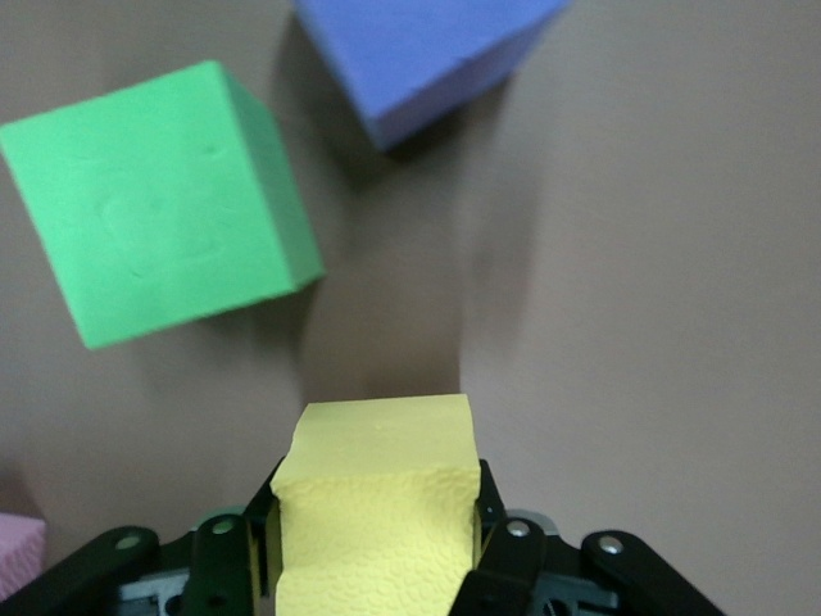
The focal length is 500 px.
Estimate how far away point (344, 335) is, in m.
0.198
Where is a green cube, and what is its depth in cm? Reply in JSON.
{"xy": [160, 203], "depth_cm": 13.0}
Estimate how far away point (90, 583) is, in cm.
8.8
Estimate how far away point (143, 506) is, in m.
0.207
